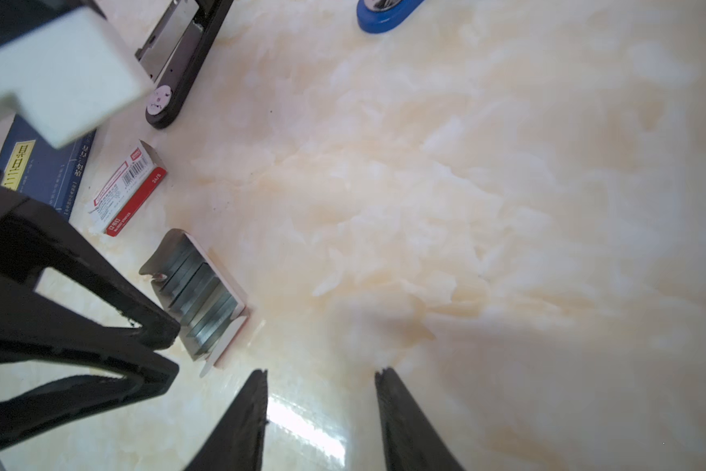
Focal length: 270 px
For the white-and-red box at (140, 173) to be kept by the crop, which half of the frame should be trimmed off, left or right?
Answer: right
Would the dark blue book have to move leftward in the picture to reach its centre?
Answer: no
